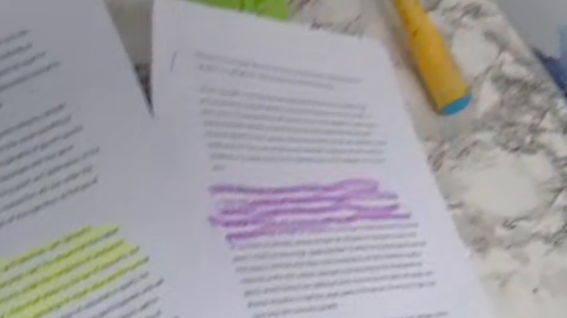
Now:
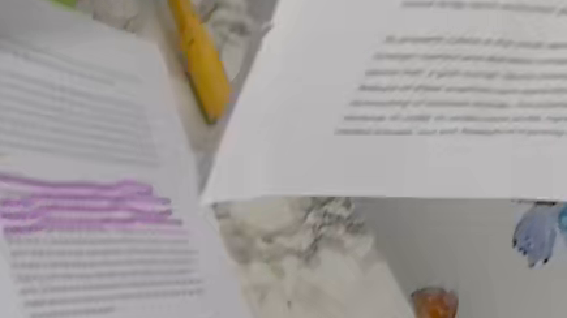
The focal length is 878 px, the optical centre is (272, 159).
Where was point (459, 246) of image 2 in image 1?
out of view
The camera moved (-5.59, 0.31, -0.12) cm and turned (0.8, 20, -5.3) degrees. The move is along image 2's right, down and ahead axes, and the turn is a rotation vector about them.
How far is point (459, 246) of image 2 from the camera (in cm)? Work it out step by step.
Match in image 1: out of view, so can't triangulate
Estimated depth ~ 82.2 cm
